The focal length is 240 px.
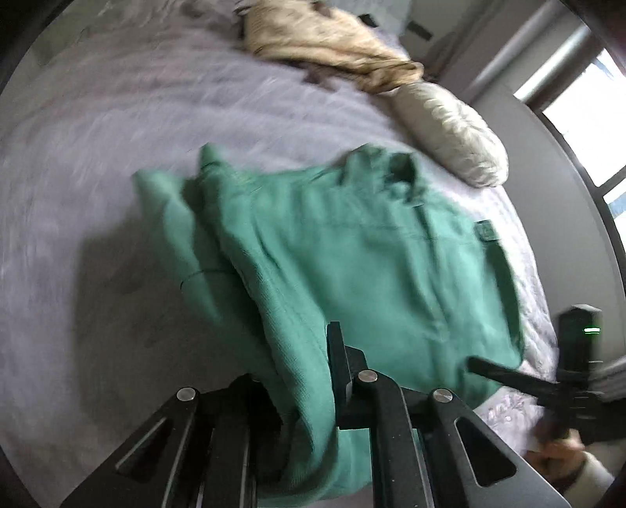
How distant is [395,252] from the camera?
242 mm

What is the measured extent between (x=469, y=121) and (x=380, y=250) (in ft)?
1.839

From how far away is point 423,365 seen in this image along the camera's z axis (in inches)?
8.17

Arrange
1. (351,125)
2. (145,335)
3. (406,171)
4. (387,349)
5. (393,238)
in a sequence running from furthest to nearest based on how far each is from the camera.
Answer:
(351,125)
(406,171)
(393,238)
(387,349)
(145,335)

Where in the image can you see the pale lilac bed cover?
[98,156]

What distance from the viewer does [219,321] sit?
10.0 centimetres

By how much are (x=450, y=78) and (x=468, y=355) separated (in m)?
1.655

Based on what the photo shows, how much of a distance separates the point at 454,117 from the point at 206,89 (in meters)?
0.505

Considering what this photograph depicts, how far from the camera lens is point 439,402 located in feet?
0.200

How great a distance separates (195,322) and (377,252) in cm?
18.0

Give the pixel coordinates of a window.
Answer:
(587, 116)

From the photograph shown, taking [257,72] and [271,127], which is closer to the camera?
[271,127]

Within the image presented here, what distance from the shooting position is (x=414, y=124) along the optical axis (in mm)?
438

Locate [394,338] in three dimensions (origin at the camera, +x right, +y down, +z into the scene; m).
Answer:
(0.075, 0.069, 0.207)

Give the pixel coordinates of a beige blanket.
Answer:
[333,43]

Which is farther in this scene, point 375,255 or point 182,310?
point 375,255

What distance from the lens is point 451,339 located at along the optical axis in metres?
0.233

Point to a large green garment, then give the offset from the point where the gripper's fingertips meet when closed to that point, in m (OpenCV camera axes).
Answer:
(352, 265), offset (0.036, -0.034, 0.090)

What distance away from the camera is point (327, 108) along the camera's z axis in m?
0.364

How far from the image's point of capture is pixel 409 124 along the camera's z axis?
450mm

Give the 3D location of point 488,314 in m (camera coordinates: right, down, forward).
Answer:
(0.254, 0.073, 0.277)

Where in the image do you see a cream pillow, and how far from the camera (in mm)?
[449, 128], 394 mm
